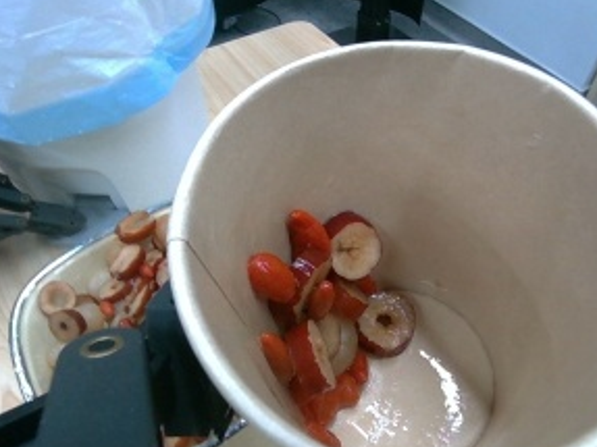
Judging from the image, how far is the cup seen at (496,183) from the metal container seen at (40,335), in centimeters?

roughly 23.3 cm

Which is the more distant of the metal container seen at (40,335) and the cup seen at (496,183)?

the metal container

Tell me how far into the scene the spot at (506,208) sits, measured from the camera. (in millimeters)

roughly 111 mm

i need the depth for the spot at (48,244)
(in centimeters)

roughly 44.2 cm

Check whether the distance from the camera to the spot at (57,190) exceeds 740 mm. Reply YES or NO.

NO

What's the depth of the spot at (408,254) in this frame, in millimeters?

roughly 159 mm

